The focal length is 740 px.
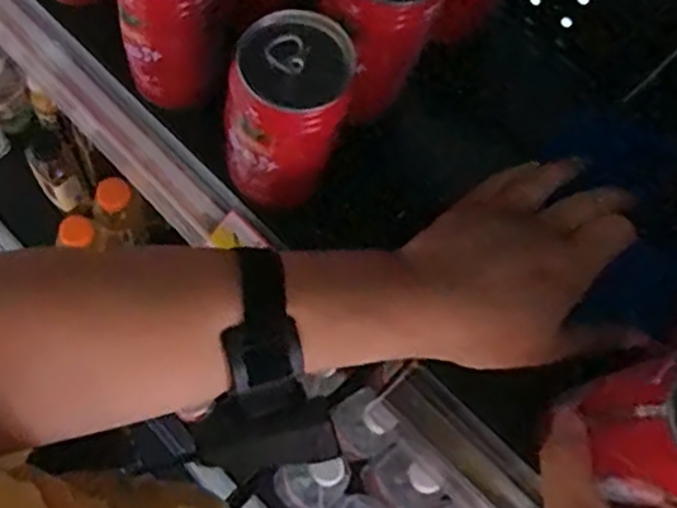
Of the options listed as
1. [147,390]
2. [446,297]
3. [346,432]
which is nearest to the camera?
[147,390]

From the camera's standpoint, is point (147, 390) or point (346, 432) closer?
point (147, 390)

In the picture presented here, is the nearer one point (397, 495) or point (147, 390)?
point (147, 390)

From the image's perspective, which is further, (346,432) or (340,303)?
(346,432)

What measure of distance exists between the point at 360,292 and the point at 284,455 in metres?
0.090

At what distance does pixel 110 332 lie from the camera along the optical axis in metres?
0.337

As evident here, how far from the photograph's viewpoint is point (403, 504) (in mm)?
839

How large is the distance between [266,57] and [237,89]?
2.2 cm

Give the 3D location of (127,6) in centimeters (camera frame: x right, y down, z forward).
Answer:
(-11.4, -13.4, 37.6)

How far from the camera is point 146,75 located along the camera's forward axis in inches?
16.93

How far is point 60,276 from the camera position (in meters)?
0.330

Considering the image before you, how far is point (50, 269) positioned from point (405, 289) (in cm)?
18.3

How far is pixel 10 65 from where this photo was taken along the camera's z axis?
95.3cm

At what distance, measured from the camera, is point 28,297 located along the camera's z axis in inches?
12.66

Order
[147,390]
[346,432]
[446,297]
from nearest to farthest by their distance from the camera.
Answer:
1. [147,390]
2. [446,297]
3. [346,432]

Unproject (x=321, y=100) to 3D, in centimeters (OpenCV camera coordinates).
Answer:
(-0.9, -7.4, 35.4)

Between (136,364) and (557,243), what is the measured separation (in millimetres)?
233

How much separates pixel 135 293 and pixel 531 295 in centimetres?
20.3

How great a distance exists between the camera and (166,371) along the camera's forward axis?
1.171 feet

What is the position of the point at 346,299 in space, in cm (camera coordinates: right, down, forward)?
(0.2, 2.2, 38.8)

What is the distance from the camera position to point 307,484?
2.666ft

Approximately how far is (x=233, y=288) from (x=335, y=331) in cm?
5.4

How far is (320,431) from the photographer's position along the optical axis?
0.385 meters
